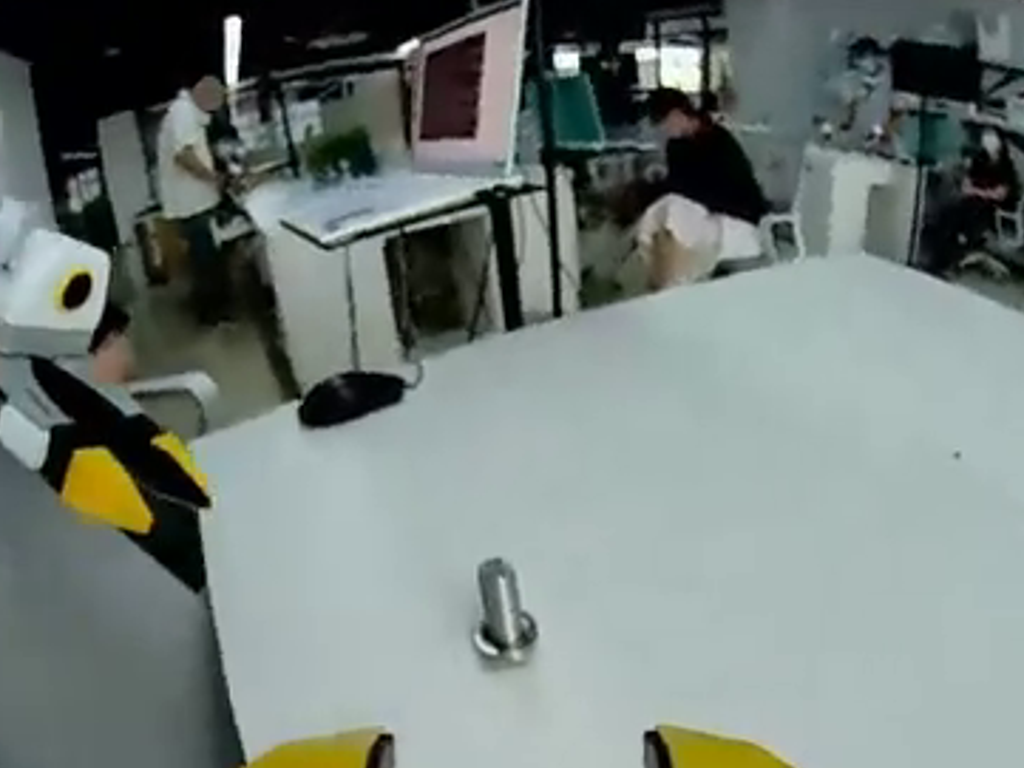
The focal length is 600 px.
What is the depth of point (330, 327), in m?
2.218
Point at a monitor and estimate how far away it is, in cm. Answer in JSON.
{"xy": [466, 63], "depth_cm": 72.0}
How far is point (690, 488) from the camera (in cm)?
44.4
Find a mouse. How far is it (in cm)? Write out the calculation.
Pixel: (347, 395)
Edges: (300, 412), (402, 377)
Apparent size = √((402 - 300)² + (412 - 377)²) = 108 px
Physical size ≈ 11.1 cm
Depth = focal length · physical size / apparent size = 600 · 11.1 / 108 = 61.7 cm
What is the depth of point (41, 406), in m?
0.231
